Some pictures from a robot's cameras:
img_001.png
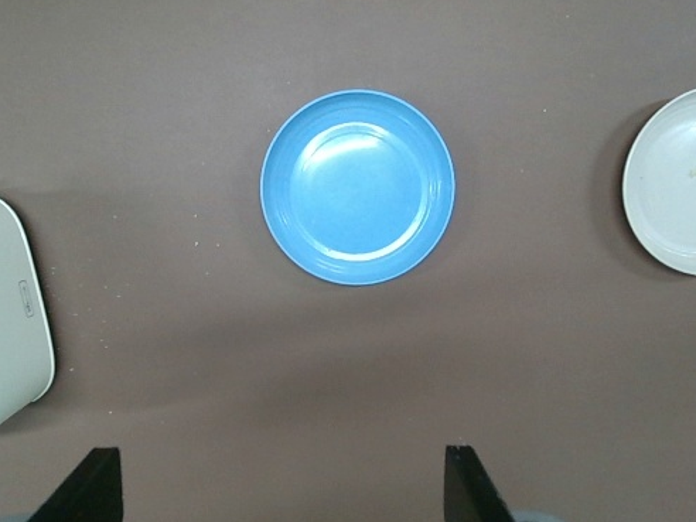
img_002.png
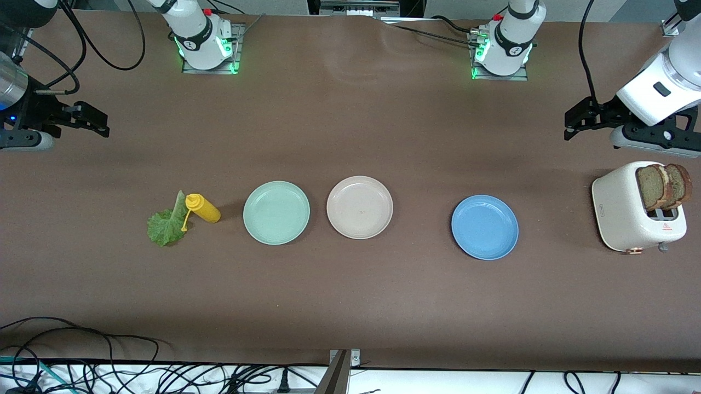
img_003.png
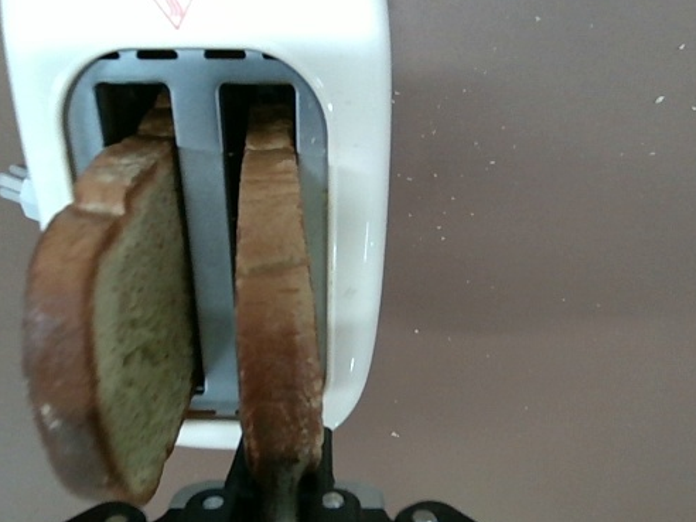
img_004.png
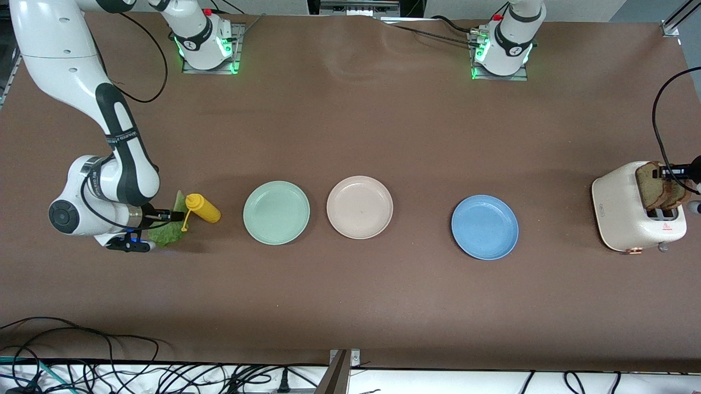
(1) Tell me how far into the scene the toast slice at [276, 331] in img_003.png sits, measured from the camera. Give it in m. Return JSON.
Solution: {"result_m": 0.117}
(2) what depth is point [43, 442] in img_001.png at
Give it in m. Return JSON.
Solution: {"result_m": 0.597}
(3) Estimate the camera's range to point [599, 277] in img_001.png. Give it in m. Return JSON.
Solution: {"result_m": 0.610}
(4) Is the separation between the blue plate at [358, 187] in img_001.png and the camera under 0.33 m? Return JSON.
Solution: {"result": false}
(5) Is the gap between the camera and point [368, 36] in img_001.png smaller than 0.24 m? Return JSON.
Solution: {"result": false}
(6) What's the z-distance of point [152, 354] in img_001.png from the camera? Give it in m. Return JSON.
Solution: {"result_m": 0.592}
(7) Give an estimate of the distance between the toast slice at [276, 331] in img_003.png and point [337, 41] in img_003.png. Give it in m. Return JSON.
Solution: {"result_m": 0.095}
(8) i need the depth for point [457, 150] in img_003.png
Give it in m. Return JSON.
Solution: {"result_m": 0.346}
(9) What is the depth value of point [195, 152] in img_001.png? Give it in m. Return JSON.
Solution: {"result_m": 0.566}
